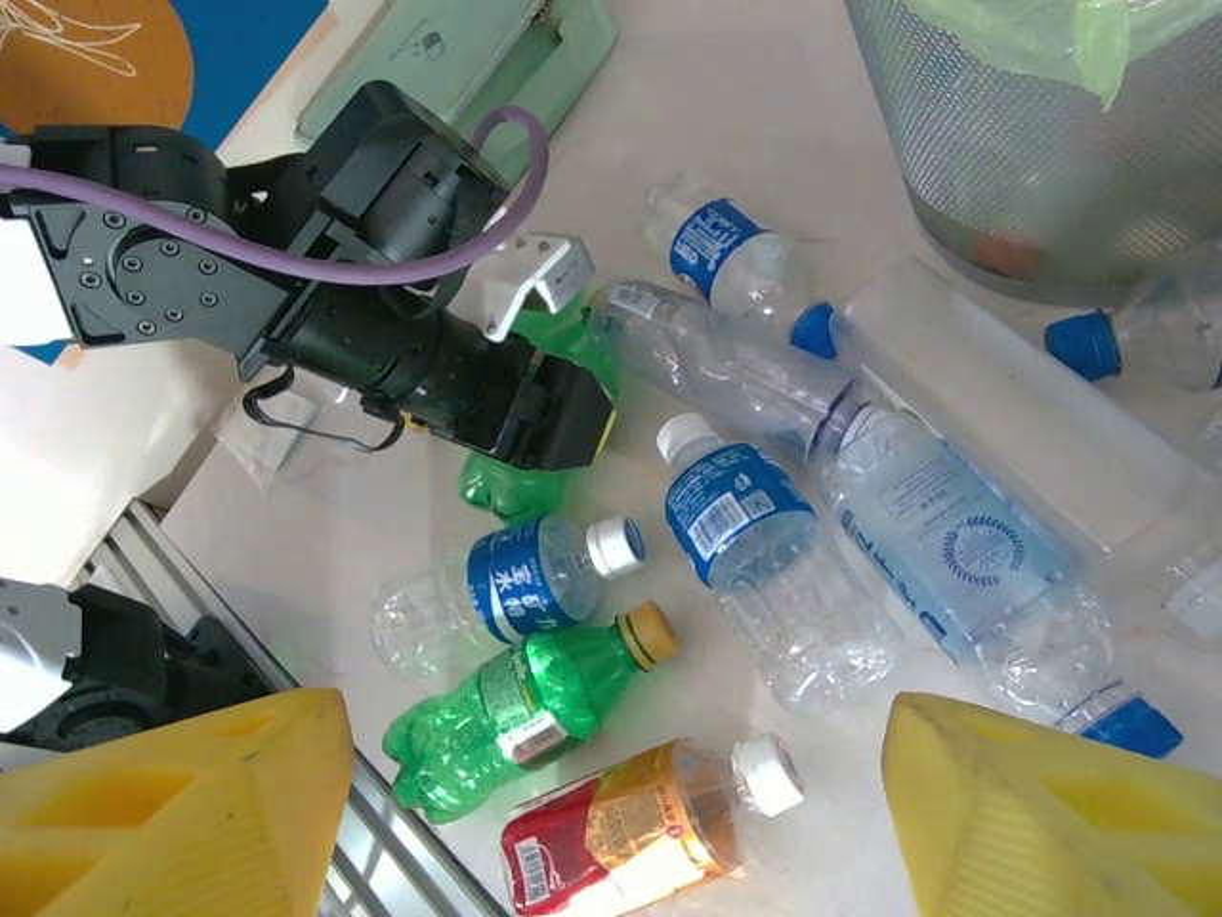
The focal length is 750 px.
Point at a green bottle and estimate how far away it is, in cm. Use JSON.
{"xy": [537, 702], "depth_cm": 35.6}
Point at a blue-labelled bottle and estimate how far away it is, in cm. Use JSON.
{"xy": [531, 577], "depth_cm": 38.6}
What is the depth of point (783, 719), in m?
0.354
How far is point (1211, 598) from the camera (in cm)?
26.4
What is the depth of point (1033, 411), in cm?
31.2
